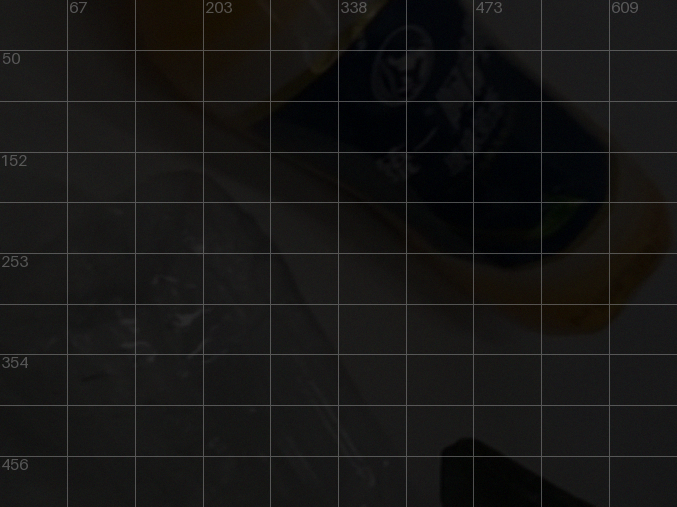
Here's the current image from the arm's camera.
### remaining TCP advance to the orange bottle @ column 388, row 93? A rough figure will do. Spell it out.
seventy-four millimetres

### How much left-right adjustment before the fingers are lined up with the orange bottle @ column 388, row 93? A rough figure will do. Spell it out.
thirty-six millimetres to the right

